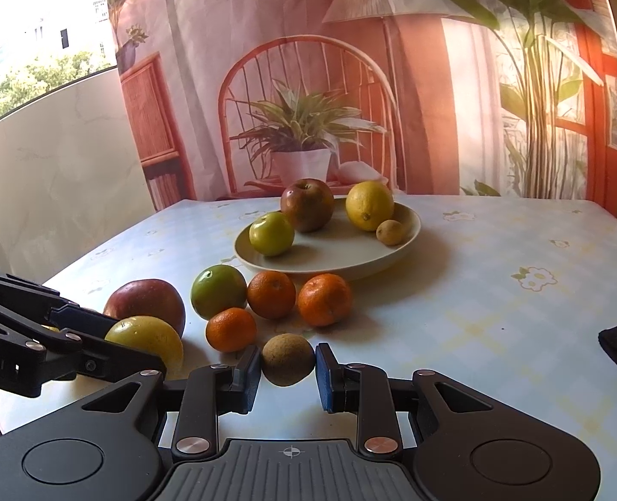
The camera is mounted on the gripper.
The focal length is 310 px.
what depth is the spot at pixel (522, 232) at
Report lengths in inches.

12.3 in

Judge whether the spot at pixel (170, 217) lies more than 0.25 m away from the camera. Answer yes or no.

yes

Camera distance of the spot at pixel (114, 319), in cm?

16.5 cm

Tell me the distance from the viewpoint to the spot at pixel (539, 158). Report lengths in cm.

47.2 cm

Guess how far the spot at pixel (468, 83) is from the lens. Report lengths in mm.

471 mm

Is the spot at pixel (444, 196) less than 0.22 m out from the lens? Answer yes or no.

no

